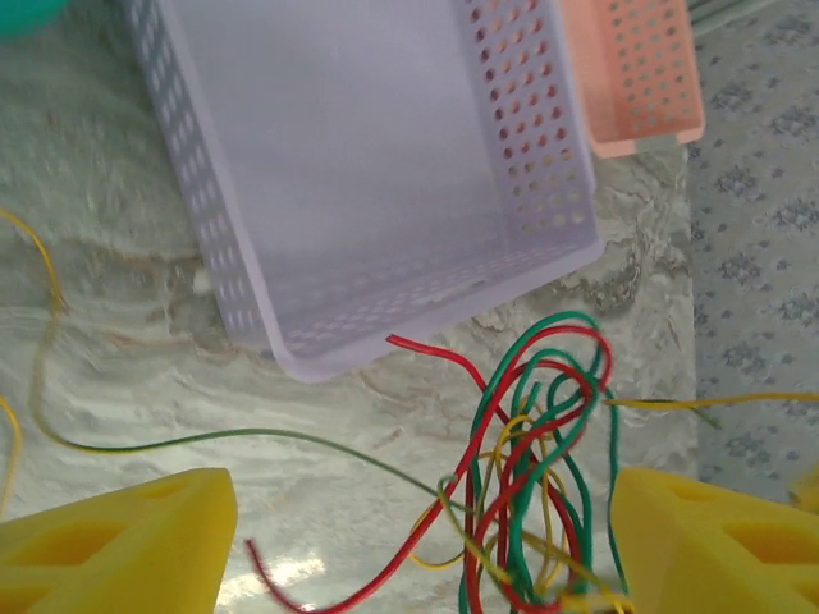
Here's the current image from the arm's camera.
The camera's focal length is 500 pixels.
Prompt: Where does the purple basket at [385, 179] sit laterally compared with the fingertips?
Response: 24 mm left

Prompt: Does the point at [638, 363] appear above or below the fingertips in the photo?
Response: Above

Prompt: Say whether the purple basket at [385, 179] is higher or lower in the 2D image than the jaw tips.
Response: Higher

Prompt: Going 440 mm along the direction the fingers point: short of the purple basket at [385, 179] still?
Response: No

